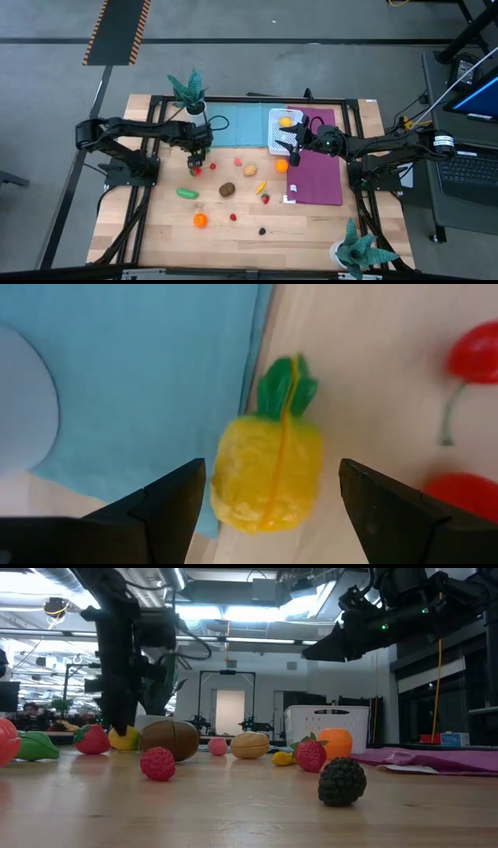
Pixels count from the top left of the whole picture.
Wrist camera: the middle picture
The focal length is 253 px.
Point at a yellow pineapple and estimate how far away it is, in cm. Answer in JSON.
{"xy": [268, 466], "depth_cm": 9.4}
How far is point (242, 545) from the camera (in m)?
0.152
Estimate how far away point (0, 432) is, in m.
0.118
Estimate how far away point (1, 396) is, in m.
0.119
